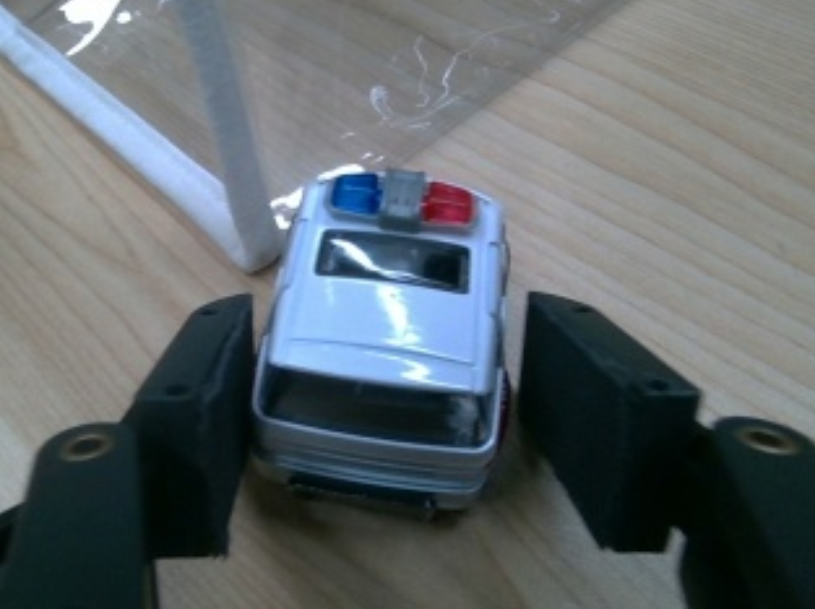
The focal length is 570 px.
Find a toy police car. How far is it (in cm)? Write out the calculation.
Pixel: (378, 402)
Opposite edges: (366, 494), (412, 172)
Apparent span = sqrt((412 - 366)^2 + (494 - 172)^2) = 325 px
Physical span ≈ 4.9 cm
Distance = focal length * physical span / apparent span = 570 * 4.9 / 325 = 8.6 cm
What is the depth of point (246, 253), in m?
0.117
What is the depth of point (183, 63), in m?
0.160
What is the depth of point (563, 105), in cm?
15.1
